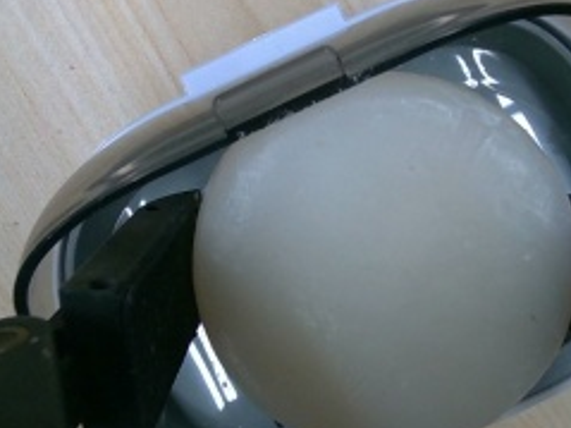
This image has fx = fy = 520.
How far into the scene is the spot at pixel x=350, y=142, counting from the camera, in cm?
7.7

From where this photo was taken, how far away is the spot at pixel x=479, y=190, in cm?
7.5

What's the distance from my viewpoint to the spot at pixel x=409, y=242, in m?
0.076

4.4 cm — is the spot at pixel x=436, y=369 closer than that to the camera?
no

